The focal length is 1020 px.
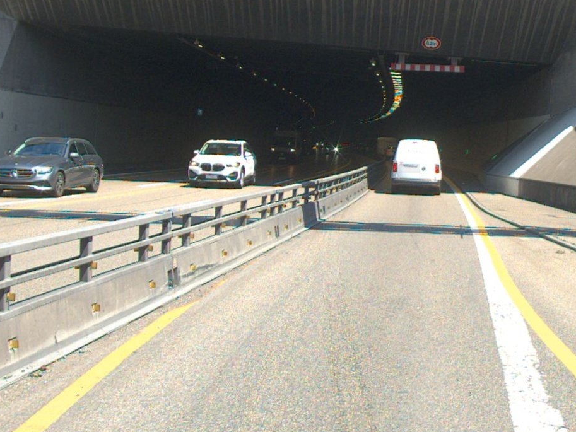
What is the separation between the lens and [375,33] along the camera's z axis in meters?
39.2

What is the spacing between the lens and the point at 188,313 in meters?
9.78

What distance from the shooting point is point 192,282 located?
1112 cm

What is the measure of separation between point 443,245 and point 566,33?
23307 mm

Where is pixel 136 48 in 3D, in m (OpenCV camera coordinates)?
(-7.12, -7.49, 48.24)

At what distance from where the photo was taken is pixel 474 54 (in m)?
39.8

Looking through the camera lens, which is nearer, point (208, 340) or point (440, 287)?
point (208, 340)

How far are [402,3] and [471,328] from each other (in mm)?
30001

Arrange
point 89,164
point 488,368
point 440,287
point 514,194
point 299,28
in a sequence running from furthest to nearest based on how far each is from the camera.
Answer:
1. point 299,28
2. point 514,194
3. point 89,164
4. point 440,287
5. point 488,368

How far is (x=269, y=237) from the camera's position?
50.5 ft

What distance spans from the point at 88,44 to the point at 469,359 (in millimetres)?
41856

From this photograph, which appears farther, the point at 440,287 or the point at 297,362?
the point at 440,287

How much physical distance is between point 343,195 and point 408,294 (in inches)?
618

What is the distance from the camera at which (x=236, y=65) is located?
52.3m

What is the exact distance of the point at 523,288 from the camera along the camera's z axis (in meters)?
12.1

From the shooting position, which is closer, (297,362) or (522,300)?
(297,362)

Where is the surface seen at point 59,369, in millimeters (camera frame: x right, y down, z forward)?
(-1564, 1000, 7240)

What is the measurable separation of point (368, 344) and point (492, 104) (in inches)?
2026

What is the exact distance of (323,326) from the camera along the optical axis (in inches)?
358

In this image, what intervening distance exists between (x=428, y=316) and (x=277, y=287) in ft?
7.38

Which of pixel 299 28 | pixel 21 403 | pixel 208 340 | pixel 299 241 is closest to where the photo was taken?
pixel 21 403

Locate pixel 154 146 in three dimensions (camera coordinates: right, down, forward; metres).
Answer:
(-8.31, -4.15, 64.53)

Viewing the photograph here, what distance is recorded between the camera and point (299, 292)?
1139 cm
